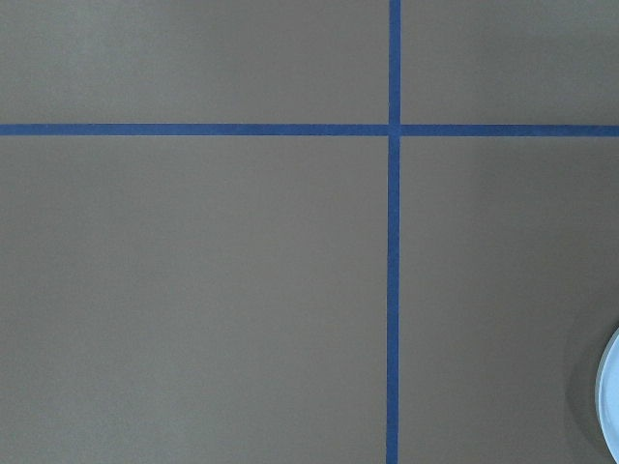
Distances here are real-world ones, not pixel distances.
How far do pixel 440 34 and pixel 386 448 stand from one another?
1.190ft

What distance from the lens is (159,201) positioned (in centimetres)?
39.9

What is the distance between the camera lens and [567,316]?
383 mm

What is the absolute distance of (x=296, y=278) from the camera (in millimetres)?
393

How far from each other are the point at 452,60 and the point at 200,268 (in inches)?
11.25

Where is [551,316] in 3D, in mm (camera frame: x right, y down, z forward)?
(207, 71, 383)

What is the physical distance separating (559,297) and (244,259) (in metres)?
0.273

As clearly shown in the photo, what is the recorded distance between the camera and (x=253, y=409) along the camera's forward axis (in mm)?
392

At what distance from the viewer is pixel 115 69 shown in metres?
0.403

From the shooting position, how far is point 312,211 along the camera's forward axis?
0.393 metres

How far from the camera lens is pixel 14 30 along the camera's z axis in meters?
0.407

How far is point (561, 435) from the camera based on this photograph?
0.381 m

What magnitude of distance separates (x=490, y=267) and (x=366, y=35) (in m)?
0.230

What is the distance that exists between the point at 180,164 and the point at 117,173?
0.188 feet

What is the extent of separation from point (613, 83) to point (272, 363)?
38.3 centimetres

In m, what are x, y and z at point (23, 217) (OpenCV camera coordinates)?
(-0.258, -0.014, 0.404)

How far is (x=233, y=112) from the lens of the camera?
1.305 ft

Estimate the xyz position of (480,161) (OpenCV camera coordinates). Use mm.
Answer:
(148, -62, 388)
